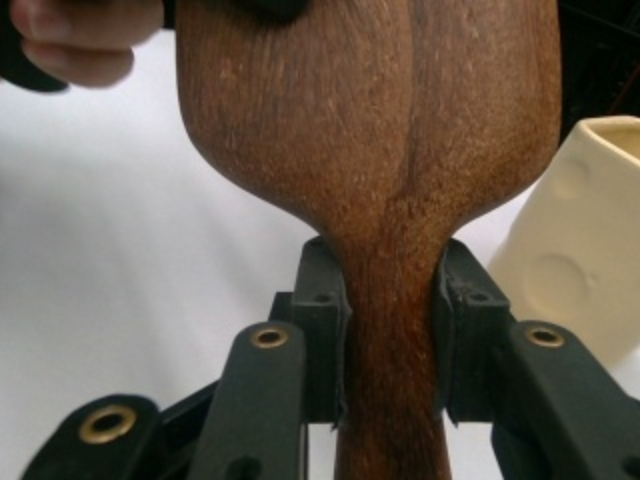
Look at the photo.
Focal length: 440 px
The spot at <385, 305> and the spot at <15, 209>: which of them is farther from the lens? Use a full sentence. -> From the camera's viewpoint, the farther of the spot at <385, 305> and the spot at <15, 209> is the spot at <15, 209>.
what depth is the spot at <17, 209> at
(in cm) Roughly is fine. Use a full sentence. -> The camera sees the spot at <17, 209> at a depth of 23 cm.
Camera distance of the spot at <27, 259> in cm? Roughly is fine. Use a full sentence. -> In camera coordinates, the spot at <27, 259> has a depth of 20 cm.
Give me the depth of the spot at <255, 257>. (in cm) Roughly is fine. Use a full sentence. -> From the viewpoint of this photo, the spot at <255, 257> is 24 cm away.
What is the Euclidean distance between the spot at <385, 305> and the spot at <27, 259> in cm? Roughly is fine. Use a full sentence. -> The real-world distance between the spot at <385, 305> and the spot at <27, 259> is approximately 19 cm.
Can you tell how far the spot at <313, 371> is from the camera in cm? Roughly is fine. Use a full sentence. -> The spot at <313, 371> has a depth from the camera of 7 cm.
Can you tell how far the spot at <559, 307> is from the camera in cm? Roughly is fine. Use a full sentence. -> The depth of the spot at <559, 307> is 21 cm.
